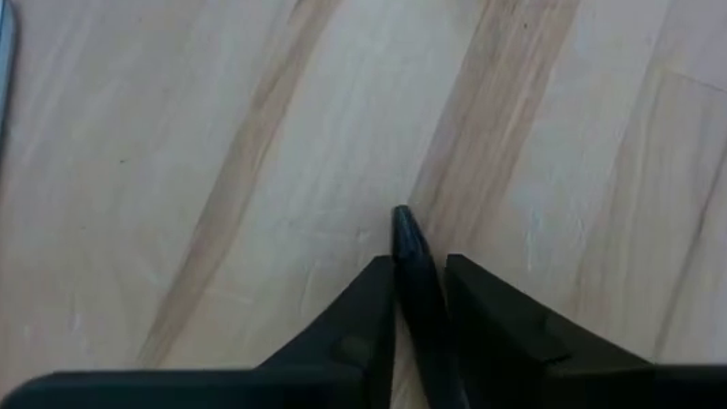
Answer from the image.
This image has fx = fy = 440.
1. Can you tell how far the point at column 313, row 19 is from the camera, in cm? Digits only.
11.2
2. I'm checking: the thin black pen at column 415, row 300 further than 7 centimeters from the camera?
yes
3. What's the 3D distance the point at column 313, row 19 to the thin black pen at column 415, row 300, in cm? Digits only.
7.4
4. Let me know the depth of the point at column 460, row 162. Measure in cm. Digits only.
10.9
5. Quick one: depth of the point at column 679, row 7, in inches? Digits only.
4.4
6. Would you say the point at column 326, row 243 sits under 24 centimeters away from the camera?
yes
